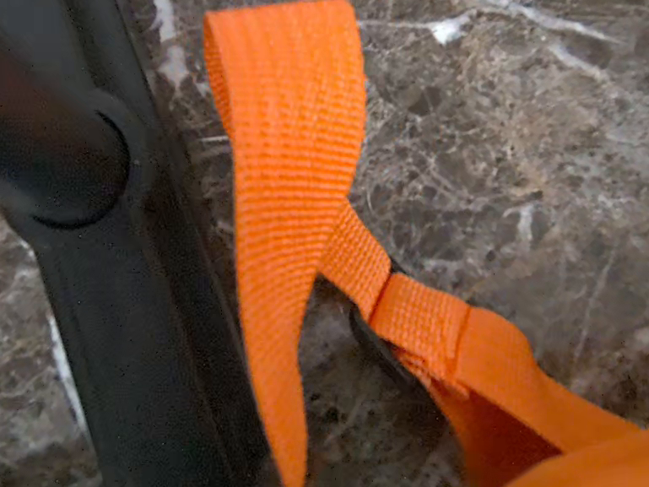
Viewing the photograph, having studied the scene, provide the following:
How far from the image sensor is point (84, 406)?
117 millimetres

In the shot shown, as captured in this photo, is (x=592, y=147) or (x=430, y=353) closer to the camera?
(x=430, y=353)

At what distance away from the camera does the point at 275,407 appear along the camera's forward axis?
0.296 feet

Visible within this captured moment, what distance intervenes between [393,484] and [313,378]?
0.030 metres

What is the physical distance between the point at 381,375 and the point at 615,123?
92 mm

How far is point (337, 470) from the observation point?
94mm

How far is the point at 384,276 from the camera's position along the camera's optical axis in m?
0.134

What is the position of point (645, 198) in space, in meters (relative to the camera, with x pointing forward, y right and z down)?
(0.158, 0.087, -0.012)

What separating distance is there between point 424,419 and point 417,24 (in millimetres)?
100

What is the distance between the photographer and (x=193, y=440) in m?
0.113

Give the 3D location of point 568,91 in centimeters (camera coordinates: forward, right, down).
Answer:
(16.0, 6.9, -4.1)

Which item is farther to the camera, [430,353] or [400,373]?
[400,373]

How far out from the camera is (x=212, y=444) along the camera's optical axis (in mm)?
113

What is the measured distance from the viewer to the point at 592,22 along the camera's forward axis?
16.2 centimetres

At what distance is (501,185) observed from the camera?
0.514 feet

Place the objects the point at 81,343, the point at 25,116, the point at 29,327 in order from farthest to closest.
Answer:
1. the point at 29,327
2. the point at 81,343
3. the point at 25,116

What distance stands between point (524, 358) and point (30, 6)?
0.133 m

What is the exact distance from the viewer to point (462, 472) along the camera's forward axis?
0.150 metres

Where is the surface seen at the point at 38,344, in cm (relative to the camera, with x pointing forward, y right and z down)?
(14.9, -7.5, 2.4)

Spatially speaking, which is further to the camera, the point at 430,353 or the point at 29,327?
the point at 29,327

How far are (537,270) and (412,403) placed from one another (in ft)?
0.152

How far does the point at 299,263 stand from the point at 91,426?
5.8 cm

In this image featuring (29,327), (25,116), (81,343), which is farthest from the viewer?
(29,327)
